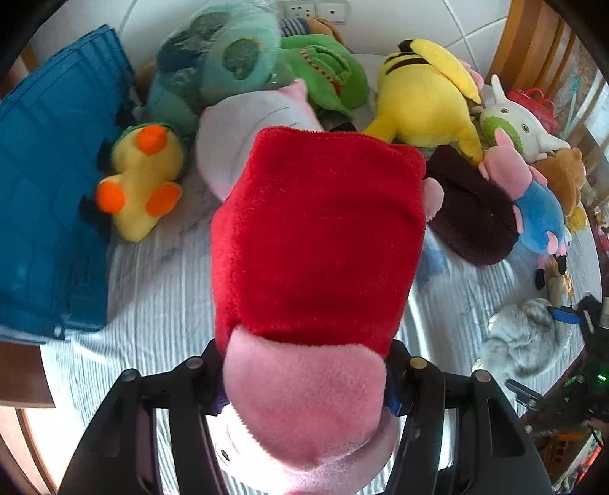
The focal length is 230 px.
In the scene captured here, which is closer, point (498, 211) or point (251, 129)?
point (251, 129)

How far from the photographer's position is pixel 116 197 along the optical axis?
0.213 meters

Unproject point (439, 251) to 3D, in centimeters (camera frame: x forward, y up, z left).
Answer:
(25.7, 0.7, -16.8)

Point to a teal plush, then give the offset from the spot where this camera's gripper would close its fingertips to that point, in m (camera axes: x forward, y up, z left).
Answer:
[216, 68], offset (0.074, 0.271, 0.110)

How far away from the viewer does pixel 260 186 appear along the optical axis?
8.4cm

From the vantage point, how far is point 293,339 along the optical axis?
0.246 ft

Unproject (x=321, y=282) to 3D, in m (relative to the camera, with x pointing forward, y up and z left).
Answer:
(0.078, -0.008, -0.005)

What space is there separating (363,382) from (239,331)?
0.046 meters

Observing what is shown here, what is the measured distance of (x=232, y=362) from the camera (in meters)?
0.073

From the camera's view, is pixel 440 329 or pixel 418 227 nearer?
pixel 418 227

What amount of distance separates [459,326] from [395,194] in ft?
0.760

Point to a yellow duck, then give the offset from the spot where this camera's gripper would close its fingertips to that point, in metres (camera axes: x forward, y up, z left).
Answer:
(140, 182), offset (0.104, 0.131, 0.211)

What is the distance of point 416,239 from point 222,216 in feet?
0.256

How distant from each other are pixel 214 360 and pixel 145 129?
0.316m

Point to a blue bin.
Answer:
(50, 190)

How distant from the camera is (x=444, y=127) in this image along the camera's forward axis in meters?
0.237

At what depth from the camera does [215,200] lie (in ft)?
0.966

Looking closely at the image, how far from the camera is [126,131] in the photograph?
0.235 m

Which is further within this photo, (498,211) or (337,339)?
(498,211)

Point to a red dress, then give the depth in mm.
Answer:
(315, 243), 79 mm

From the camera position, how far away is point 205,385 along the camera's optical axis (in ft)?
0.230
